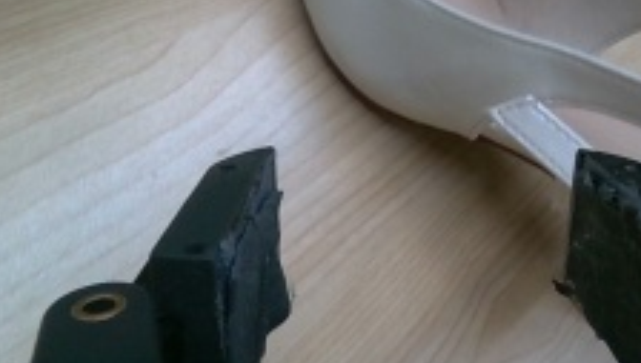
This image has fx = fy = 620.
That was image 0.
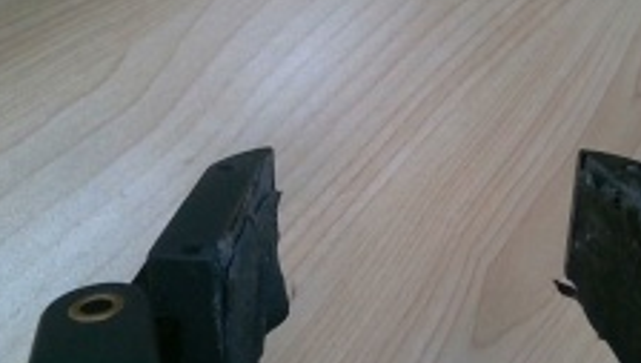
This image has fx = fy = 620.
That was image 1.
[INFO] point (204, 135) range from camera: 0.18 m
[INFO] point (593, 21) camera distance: 0.24 m
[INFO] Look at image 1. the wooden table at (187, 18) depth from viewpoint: 0.19 m
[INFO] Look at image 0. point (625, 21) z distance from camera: 0.18 m
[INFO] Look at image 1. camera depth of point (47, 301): 0.15 m
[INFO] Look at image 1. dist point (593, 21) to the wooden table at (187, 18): 0.16 m
